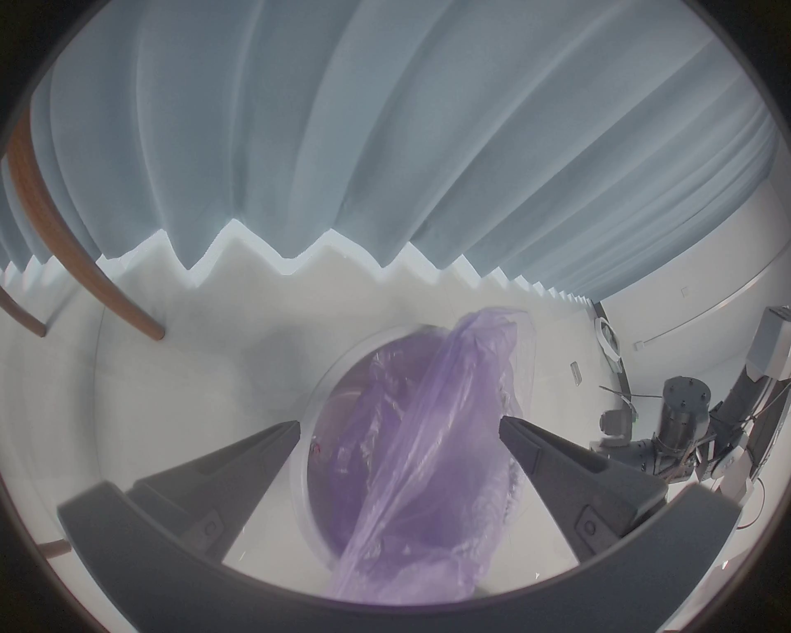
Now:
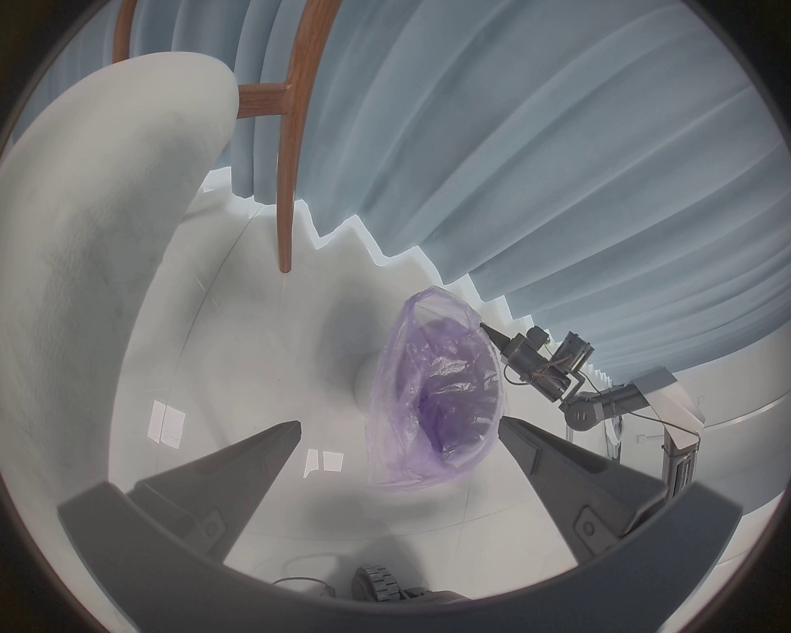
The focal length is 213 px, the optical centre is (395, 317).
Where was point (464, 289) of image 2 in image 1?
[411, 264]
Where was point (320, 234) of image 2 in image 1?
[188, 266]
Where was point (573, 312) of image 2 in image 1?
[549, 246]
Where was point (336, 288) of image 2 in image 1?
[233, 332]
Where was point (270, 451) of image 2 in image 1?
on the gripper
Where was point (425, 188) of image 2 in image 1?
[294, 136]
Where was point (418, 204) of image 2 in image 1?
[294, 165]
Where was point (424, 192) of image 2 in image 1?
[294, 143]
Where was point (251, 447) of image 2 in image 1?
on the gripper
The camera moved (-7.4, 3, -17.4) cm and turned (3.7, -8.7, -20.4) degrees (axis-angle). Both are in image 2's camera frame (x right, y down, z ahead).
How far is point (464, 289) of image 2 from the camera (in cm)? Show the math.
Match in image 1: (411, 264)
Lens distortion: small
Corrected for the turn = (411, 264) rotated by (-3.7, 8.7, 20.4) degrees = (459, 292)
Parallax in x = 459 - 464 = -5 px, too small to triangulate
Depth ≈ 75.3 cm
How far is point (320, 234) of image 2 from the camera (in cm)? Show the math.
Match in image 1: (188, 266)
Lens distortion: too large to triangulate
Depth ≈ 50.6 cm
